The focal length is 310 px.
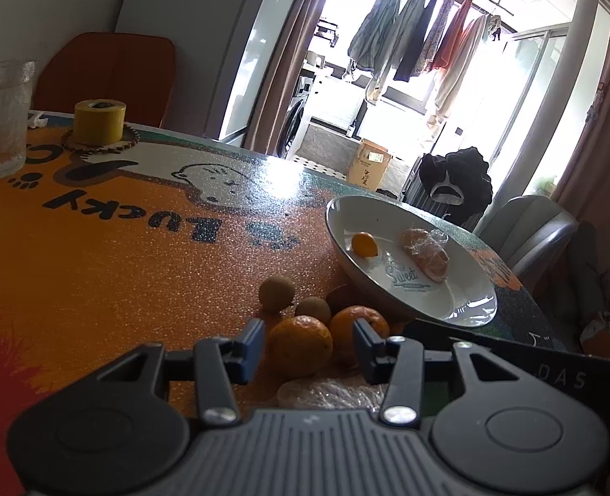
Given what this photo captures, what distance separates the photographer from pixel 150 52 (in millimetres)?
699

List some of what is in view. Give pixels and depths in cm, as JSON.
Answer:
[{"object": "grey chair", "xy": [529, 233], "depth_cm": 114.5}]

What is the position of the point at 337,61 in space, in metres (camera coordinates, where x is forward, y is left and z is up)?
(2.480, -0.296, 1.731)

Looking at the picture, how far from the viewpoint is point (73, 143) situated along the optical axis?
31.4 cm

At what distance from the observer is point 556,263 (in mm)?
1352

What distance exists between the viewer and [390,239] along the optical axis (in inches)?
14.14

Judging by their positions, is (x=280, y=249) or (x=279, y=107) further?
(x=279, y=107)

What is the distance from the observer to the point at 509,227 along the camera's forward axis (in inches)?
49.78

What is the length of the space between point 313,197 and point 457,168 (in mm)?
1297

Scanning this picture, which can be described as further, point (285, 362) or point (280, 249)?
point (280, 249)

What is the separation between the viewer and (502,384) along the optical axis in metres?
0.062

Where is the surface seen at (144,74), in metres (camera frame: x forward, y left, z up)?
(0.705, 0.470, 0.508)

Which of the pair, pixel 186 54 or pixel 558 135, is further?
pixel 558 135

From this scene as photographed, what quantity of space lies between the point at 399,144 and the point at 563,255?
1.882 metres

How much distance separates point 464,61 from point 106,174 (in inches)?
94.14

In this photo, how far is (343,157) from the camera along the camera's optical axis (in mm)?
2895

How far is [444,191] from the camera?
1430mm

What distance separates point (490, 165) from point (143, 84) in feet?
6.188
